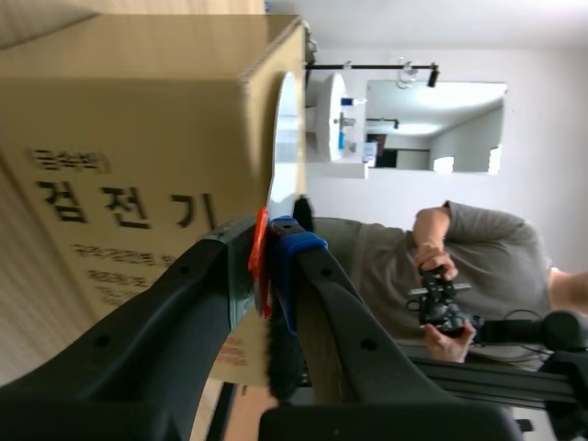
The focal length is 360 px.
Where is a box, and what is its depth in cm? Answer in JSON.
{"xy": [138, 117], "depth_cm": 11.0}
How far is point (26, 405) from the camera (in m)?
0.045
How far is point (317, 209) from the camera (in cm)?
250.0
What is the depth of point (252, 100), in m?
0.107
